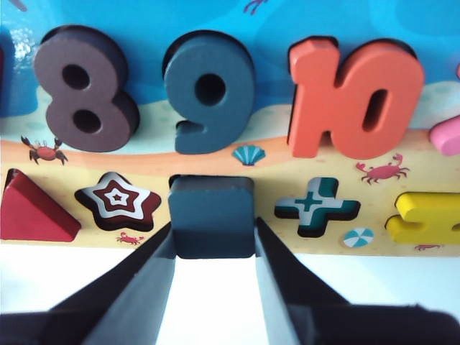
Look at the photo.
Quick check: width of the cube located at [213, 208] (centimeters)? 3.1cm.
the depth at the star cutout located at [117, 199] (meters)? 0.139m.
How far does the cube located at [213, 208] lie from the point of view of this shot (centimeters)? 11.9cm.
